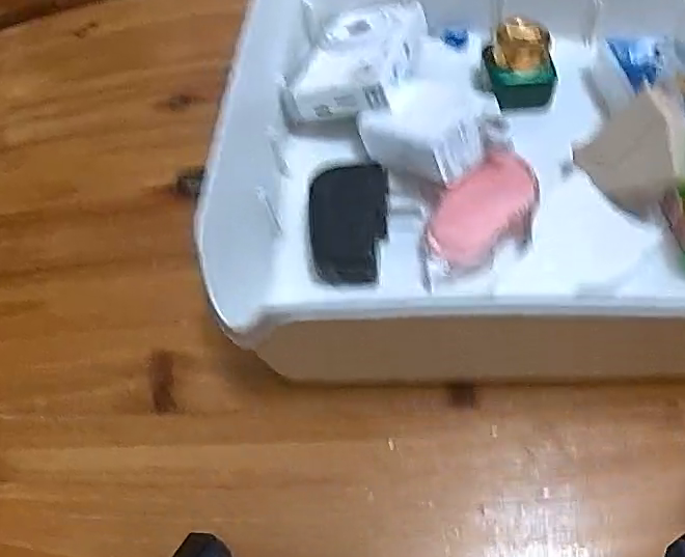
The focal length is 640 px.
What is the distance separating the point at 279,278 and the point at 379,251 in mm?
47

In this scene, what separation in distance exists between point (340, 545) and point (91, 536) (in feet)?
0.367

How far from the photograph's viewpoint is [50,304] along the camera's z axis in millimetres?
308

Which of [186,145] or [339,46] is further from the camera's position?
[186,145]

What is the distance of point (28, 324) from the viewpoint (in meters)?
0.305

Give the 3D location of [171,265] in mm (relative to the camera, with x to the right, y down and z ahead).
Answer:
(-85, -8, 309)

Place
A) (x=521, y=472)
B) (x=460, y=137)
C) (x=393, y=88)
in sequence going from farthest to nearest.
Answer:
(x=393, y=88), (x=460, y=137), (x=521, y=472)

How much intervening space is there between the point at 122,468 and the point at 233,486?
0.174ft

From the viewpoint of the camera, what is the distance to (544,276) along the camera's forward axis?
0.862 ft

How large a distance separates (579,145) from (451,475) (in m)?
0.170

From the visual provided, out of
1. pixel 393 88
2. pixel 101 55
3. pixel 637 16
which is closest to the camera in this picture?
pixel 393 88

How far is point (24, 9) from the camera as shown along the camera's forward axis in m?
0.783

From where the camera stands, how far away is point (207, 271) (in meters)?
0.215

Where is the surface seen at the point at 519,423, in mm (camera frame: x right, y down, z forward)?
(73, 60, 252)

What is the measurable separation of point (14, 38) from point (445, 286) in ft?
1.312

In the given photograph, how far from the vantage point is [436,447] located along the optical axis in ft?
0.826

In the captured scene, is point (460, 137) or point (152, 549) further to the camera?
point (460, 137)

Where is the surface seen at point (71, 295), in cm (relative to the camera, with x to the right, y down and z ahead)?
(-14.0, 0.5, 30.9)

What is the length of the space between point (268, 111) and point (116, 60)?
171 millimetres

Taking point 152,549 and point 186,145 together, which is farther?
point 186,145

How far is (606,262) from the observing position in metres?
0.261

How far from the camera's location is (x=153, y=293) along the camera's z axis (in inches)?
11.93

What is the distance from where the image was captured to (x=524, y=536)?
0.229 meters
